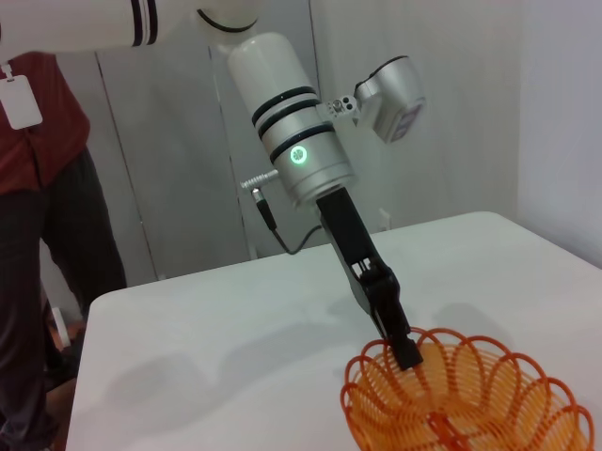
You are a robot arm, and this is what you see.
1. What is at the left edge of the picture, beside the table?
It is a person standing there, with their head out of view.
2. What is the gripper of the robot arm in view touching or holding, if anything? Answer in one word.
Basket
3. If I'm looking through this camera, how far away is the surface at (522, 29)? (Unit: cm) Leave out the unit.
75.8
4. From the viewpoint of this shot, is the surface at (514, 274) under 49 centimetres away?
no
5. Which one is closer to the lens, the red shirt at (64, 127) or the surface at (427, 58), in this image?
surface at (427, 58)
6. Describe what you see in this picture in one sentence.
A white robot arm with a black gripper reaches down to an orange basket on a white table, while a person in a dark red shirt and dark trousers stands at the left.
